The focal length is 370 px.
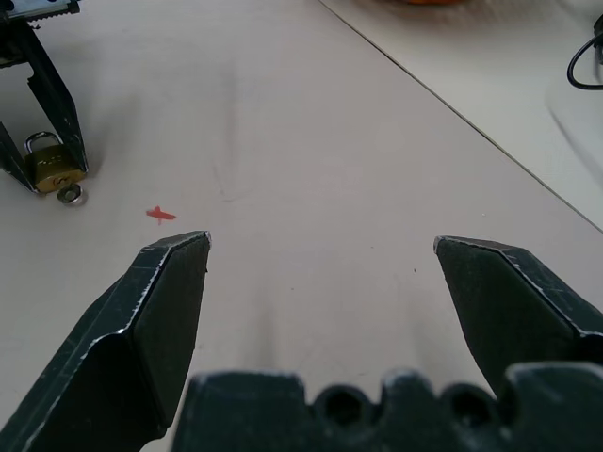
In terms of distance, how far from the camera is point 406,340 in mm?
175

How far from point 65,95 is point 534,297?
0.787 ft

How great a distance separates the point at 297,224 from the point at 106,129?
13.7cm

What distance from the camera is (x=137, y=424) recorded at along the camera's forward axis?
0.064 meters

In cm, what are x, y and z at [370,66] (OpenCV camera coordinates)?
(5.9, -12.7, 30.3)

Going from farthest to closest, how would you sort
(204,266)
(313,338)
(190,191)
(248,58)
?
(248,58)
(190,191)
(313,338)
(204,266)

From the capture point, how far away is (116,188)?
21.1 cm

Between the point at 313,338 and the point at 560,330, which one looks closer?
the point at 560,330

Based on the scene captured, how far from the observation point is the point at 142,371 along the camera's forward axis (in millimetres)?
60

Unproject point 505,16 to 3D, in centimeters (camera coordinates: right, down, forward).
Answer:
(20.7, -20.4, 36.9)

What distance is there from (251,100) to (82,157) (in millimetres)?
116

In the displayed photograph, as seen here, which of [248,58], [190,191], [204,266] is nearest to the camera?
[204,266]

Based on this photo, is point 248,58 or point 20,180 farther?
point 248,58

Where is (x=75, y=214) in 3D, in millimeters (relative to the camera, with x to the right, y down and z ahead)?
(-121, -4, 200)

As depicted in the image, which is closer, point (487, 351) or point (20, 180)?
point (487, 351)

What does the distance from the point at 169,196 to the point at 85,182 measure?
49 millimetres

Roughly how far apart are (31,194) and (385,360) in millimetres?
207

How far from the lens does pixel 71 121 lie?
0.672 ft

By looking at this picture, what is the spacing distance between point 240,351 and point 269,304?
0.026 metres

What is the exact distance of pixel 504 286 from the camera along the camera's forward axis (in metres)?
0.072

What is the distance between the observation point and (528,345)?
0.066 meters

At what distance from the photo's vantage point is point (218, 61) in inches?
11.12

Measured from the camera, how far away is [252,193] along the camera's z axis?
219 millimetres
